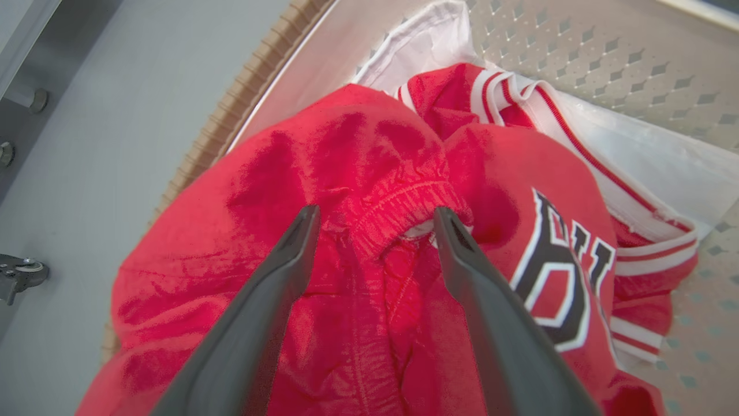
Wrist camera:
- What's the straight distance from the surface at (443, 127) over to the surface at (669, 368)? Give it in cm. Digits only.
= 16
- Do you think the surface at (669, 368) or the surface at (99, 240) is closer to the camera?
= surface at (669, 368)
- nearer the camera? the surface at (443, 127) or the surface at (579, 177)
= surface at (579, 177)
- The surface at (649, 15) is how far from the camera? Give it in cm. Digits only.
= 12
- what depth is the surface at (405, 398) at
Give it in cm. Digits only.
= 11
